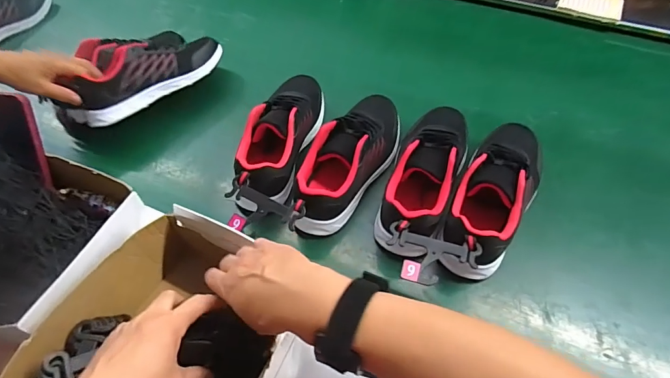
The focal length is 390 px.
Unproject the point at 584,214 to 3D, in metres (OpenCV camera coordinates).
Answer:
(0.343, 0.035, 0.553)

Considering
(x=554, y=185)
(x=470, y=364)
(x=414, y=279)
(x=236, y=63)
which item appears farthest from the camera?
(x=236, y=63)

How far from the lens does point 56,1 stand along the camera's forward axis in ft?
2.973

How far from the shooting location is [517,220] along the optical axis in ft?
1.593

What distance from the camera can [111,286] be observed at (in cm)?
42.1

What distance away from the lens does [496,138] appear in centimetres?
60.1

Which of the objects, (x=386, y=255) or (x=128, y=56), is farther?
(x=128, y=56)

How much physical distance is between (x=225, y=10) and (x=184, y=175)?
513 millimetres

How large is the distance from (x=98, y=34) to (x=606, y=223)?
39.46 inches

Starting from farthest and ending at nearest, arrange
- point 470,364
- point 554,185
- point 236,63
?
point 236,63 > point 554,185 > point 470,364

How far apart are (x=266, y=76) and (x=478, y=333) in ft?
2.336

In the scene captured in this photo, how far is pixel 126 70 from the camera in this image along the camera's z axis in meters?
0.622

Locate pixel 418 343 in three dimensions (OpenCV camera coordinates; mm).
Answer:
(50, 94, 242)

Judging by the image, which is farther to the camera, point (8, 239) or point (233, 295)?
point (8, 239)

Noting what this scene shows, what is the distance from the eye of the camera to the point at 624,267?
53.2 centimetres

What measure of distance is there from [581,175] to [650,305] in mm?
188

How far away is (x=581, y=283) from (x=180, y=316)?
0.477 m

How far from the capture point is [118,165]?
0.723 meters

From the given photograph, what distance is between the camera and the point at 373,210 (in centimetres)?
57.7

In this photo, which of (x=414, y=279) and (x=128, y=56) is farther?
(x=128, y=56)

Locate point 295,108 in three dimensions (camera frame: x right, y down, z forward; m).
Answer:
(-0.058, -0.117, 0.573)

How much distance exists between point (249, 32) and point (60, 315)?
728 mm

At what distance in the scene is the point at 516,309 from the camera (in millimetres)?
489
